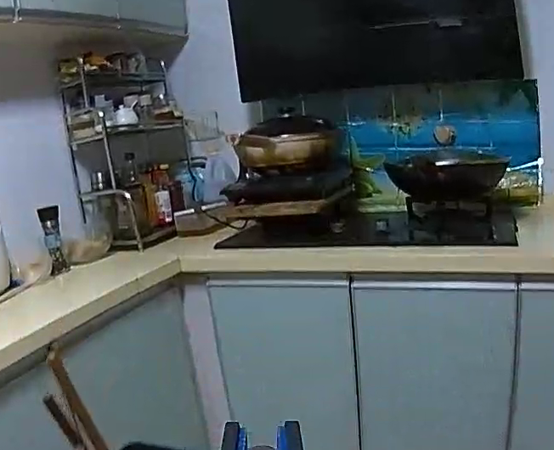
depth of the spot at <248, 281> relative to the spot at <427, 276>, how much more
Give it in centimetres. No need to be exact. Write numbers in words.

Seventeen centimetres

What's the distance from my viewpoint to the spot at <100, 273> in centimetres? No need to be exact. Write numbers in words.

One hundred twenty-five centimetres

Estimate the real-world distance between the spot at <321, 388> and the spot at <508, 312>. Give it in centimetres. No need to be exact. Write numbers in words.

Forty-nine centimetres

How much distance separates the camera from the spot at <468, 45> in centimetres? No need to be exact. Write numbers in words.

One hundred thirty-three centimetres

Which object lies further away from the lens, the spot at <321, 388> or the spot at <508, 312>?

The spot at <321, 388>

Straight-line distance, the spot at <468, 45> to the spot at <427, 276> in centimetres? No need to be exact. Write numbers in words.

Seventy centimetres

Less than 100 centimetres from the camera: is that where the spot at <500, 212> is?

No

